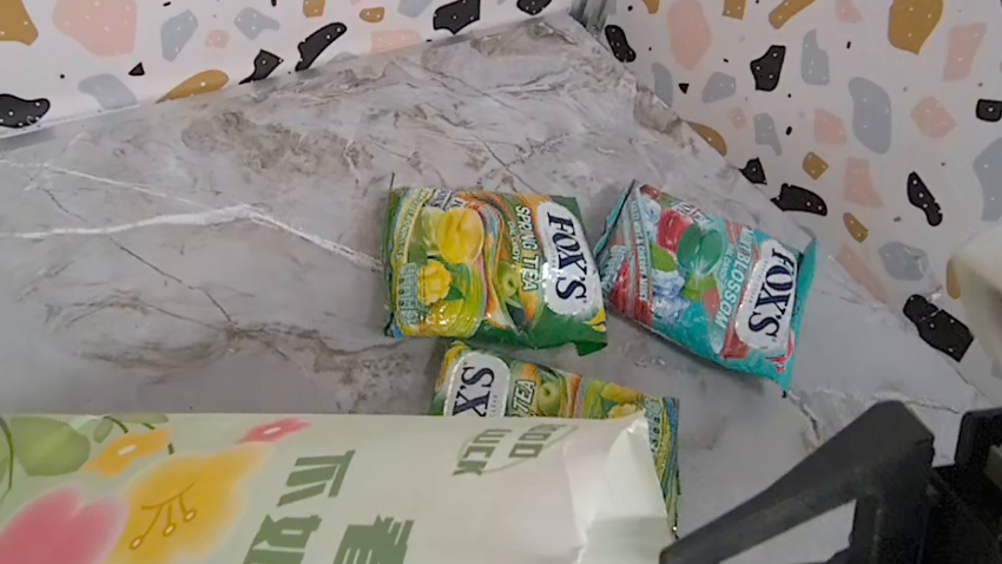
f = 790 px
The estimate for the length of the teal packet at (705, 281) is 145 mm.
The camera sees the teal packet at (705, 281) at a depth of 544 mm.
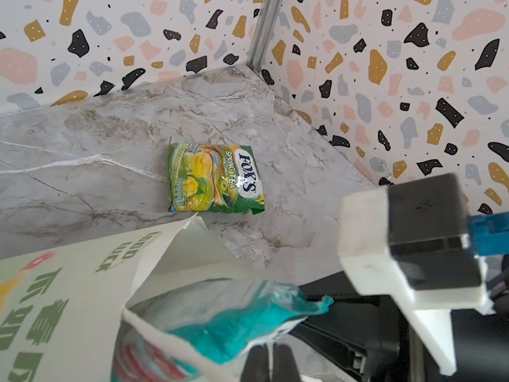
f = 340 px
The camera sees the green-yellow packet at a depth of 512 mm.
